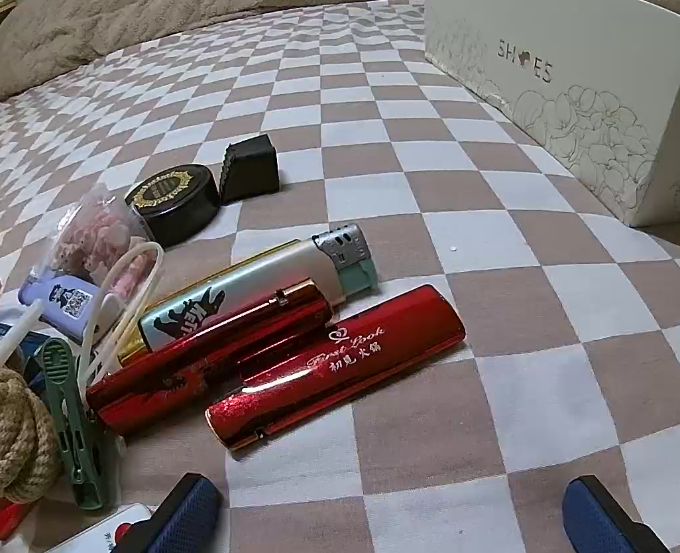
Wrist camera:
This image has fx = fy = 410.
How far off is the black cap located at (253, 165) from whoever took this picture? (in centimeters) Digits only.

19.0

Does the white lighter located at (263, 291) appear deeper in the image than the black round tin located at (177, 201)?

No

Camera-to-white shoe box located at (621, 92) range? (in centimeters) Digits only.

15.1

Please verify whether the lens is less than 14 cm from the green clip located at (74, 417).

Yes

